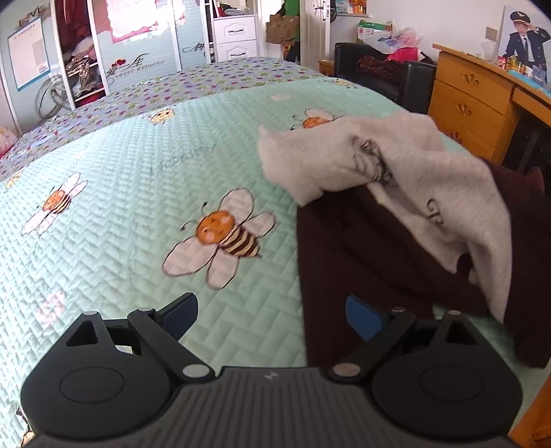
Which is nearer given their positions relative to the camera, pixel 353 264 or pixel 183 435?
pixel 183 435

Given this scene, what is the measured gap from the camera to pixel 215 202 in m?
0.325

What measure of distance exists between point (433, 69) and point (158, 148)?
1.211 m

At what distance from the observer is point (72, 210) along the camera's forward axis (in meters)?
0.343

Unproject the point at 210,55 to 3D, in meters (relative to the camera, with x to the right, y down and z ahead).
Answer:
(-0.537, -1.552, 1.797)

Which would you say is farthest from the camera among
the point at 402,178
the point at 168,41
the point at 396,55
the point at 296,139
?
the point at 168,41

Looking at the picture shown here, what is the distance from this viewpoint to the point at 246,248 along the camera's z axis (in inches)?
10.63

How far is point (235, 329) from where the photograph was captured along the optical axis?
0.207 meters

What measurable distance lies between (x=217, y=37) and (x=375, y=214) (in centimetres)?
225.9

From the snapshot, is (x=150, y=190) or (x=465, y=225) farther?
(x=150, y=190)

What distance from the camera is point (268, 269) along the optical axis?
0.819 ft

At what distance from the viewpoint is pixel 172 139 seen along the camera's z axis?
0.484m

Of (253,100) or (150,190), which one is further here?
(253,100)

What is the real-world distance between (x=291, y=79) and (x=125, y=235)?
79.2cm

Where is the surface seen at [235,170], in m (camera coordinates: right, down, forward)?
(-0.055, -0.095, 0.377)

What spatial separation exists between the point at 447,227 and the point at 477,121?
99.6 cm

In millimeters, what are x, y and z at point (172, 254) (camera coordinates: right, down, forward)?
(-111, 24, 269)

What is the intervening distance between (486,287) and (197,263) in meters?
0.297

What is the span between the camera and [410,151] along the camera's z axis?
0.222m

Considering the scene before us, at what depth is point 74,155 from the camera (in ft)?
1.698

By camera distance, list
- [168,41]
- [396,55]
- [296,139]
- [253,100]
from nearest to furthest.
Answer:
1. [296,139]
2. [253,100]
3. [396,55]
4. [168,41]

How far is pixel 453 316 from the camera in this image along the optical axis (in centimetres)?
7.8

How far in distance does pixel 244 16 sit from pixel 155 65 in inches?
34.64
